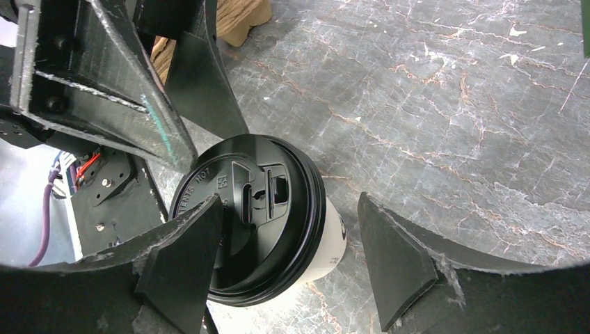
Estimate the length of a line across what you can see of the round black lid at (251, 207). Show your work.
Actual span ≈ 8.2 cm
Opposite edges: (222, 141), (287, 287)
Span in pixels = √((287 - 222)² + (287 - 141)²) = 160 px
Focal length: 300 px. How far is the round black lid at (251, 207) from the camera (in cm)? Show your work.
Distance = focal length · actual span / span in pixels = 300 · 8.2 / 160 = 15.4 cm
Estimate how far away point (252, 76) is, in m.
0.342
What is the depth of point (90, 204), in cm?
36.9
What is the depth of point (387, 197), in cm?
23.9
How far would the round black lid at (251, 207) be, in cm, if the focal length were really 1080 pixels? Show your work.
Distance = focal length · actual span / span in pixels = 1080 · 8.2 / 160 = 55.4 cm
